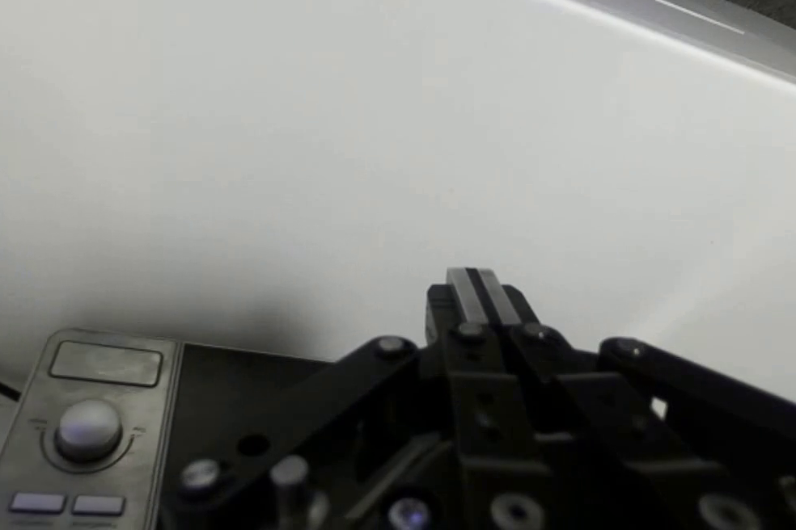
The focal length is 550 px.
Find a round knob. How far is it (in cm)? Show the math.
Location: (88, 435)
Endpoints: (88, 399), (88, 460)
Span in pixels = 460 - 399 = 61 px
Physical span ≈ 3.1 cm
Depth = focal length · physical span / span in pixels = 550 · 3.1 / 61 = 28.0 cm
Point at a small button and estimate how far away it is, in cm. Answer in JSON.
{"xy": [91, 504], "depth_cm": 27.5}
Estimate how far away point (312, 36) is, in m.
0.262
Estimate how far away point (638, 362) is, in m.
0.116
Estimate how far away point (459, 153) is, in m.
0.314
